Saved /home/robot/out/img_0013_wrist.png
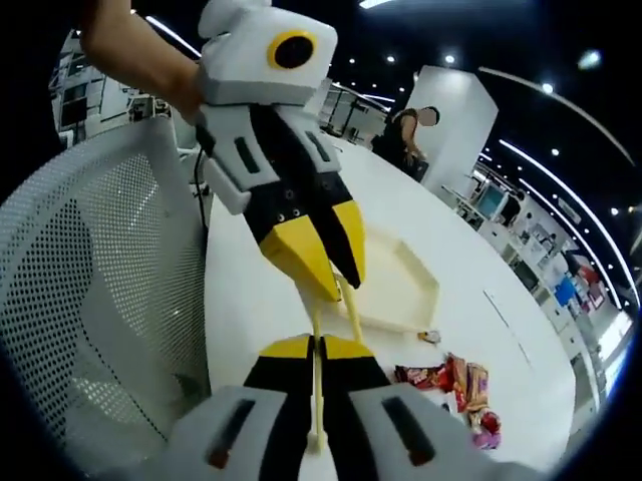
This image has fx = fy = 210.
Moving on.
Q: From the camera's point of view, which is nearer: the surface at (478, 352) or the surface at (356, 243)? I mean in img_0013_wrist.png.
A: surface at (356, 243)
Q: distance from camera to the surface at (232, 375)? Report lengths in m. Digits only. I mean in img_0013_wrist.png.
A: 0.138
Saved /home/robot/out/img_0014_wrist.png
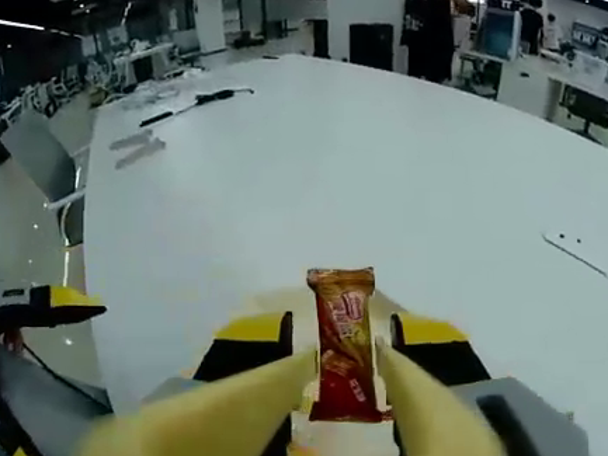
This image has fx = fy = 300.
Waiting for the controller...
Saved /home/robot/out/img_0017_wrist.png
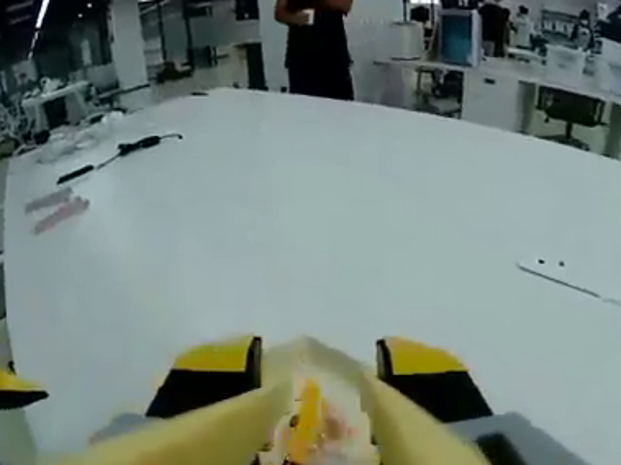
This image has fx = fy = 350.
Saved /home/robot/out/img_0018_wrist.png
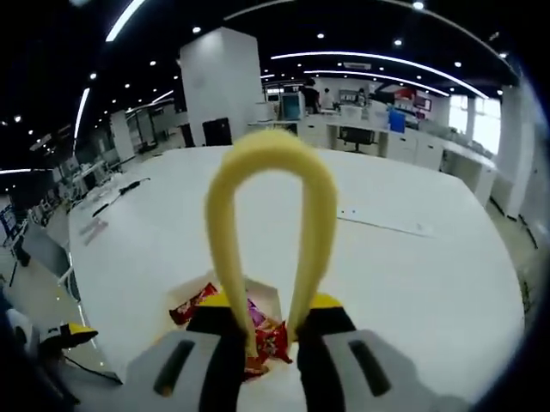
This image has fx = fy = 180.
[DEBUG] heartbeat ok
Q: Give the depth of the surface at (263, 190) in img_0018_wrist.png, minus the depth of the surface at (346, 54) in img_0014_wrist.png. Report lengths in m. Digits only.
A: -2.165
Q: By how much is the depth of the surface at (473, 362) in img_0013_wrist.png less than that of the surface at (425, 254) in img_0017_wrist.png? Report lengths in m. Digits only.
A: 0.239
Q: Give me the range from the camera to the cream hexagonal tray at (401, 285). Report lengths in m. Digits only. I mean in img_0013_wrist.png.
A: 0.298
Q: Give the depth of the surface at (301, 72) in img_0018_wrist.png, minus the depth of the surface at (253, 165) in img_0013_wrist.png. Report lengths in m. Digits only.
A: 4.619
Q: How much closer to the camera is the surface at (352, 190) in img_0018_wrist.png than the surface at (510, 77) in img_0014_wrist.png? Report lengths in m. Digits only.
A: 1.003
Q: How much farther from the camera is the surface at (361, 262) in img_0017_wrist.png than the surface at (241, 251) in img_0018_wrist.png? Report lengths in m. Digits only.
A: 0.082
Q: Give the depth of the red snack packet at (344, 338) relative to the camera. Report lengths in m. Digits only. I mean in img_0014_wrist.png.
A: 0.130
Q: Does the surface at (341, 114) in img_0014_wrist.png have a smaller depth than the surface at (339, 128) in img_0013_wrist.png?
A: yes
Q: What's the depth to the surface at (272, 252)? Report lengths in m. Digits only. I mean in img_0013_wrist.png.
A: 0.099
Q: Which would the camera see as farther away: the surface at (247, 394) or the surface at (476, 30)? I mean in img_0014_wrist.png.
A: surface at (476, 30)
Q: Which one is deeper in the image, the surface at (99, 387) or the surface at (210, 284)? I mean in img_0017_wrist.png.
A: surface at (210, 284)
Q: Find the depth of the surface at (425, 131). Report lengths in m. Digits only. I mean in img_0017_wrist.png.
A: 0.867
